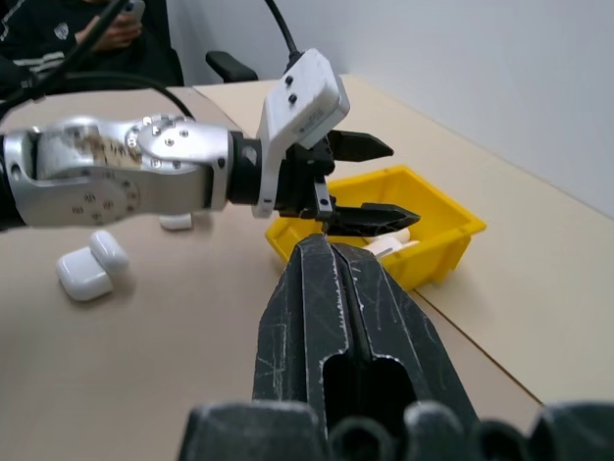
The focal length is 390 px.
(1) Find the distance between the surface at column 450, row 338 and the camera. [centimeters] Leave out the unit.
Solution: 34.3
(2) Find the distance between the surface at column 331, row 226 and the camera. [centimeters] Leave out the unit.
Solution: 29.2
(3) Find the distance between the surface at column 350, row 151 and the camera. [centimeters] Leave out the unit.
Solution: 32.9
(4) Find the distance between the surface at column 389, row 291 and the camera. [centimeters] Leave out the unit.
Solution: 7.0
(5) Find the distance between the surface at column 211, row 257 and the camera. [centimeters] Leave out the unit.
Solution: 38.5
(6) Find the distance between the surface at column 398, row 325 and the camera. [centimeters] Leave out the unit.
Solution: 6.4
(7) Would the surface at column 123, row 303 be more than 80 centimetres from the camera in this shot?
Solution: No.
